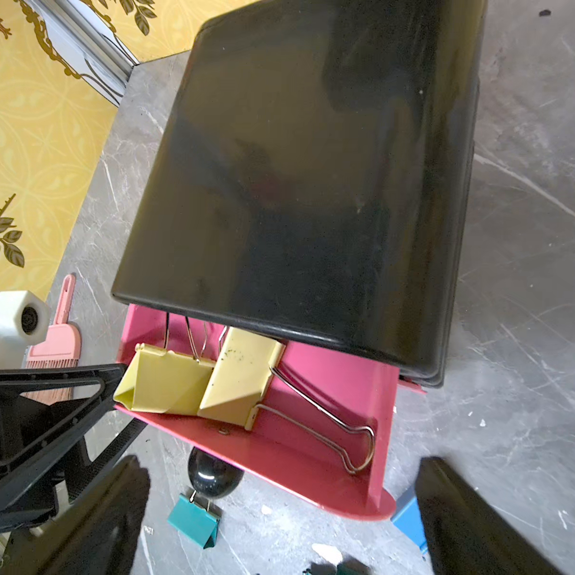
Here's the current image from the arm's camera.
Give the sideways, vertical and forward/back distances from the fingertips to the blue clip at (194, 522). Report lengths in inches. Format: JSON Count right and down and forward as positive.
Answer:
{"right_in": -3.2, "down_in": 9.5, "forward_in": 4.9}
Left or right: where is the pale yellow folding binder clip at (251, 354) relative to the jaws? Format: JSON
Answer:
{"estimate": "left"}
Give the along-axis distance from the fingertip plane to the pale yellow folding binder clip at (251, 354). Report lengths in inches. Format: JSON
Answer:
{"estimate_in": 3.4}
